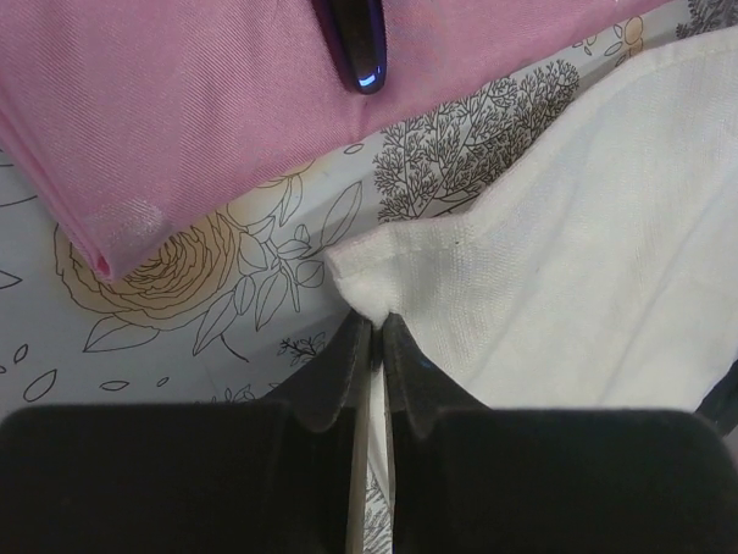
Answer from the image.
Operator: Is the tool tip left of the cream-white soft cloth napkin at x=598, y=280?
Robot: yes
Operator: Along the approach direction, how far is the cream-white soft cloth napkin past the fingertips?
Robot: 52 mm more.
